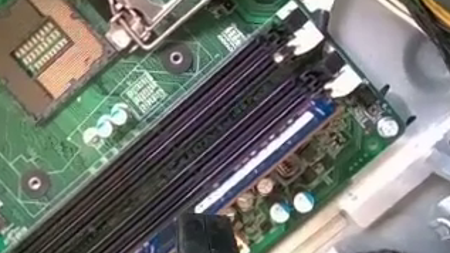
> In this photo, with respect to the ram, does the square socket appear left or right?
left
> Would a 2 centimeters gap between the fingers be too small for the square socket? Answer yes or no.
yes
> In image coordinates, must the square socket move up or down to reach the ram?
down
